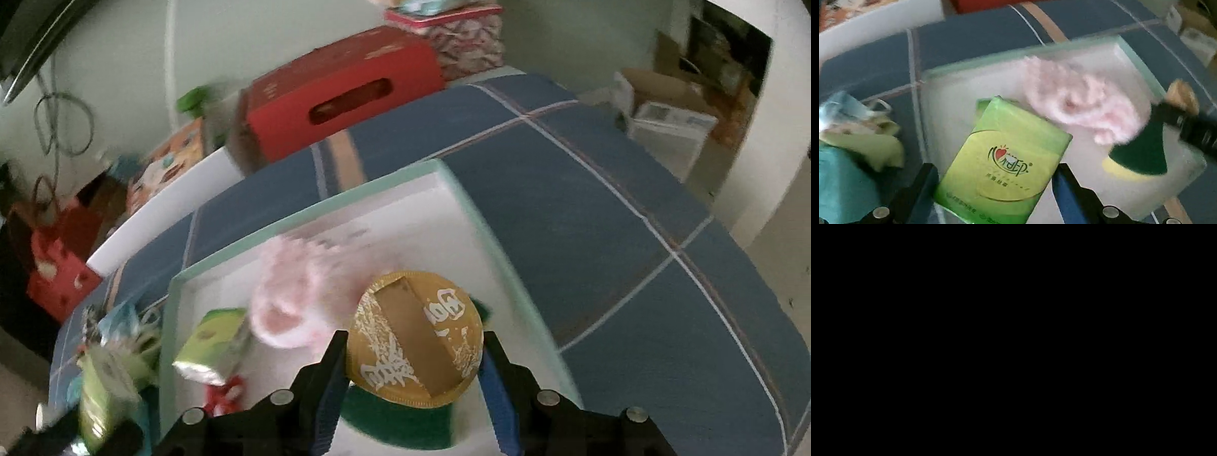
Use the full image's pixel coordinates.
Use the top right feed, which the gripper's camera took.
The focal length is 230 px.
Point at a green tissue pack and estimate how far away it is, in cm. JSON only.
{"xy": [1003, 173], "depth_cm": 10.3}
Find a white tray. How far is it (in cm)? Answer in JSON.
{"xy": [1125, 50], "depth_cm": 29.7}
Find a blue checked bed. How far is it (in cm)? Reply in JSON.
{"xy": [863, 50], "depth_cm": 35.9}
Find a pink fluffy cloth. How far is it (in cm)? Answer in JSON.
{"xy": [1080, 102], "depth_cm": 22.5}
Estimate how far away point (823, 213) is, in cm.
12.5
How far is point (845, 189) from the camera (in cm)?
14.3
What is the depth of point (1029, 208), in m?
0.10
